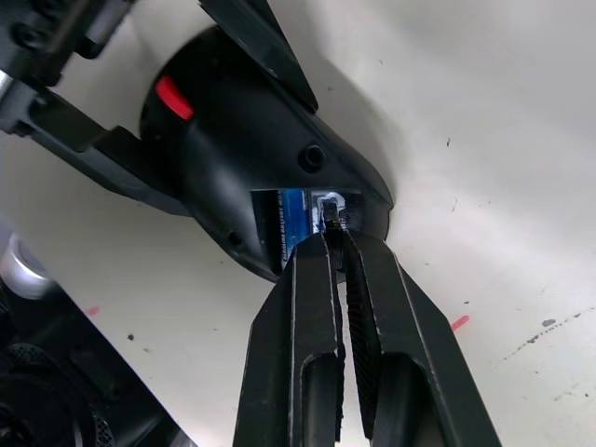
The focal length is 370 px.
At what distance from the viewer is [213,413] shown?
0.186 metres

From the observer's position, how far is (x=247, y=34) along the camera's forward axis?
0.383ft

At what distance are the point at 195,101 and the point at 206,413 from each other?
152 mm

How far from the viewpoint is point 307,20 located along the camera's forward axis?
5.82 inches

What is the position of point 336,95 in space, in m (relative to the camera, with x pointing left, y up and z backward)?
(-0.016, 0.049, -0.149)

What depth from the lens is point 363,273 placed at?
0.239 ft

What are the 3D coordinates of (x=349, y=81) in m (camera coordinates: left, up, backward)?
(-0.021, 0.054, -0.147)

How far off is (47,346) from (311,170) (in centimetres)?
28.3

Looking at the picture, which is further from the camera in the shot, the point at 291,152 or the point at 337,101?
the point at 337,101

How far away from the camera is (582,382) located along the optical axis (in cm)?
14.0

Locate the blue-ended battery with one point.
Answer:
[291,206]

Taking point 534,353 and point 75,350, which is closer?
point 534,353

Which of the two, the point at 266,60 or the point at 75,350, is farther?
the point at 75,350

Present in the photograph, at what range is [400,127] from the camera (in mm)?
144

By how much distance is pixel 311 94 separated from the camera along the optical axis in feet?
0.439

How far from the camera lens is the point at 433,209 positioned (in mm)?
145

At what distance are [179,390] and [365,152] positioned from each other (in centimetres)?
15.0

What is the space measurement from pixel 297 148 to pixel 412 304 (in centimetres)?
7.1
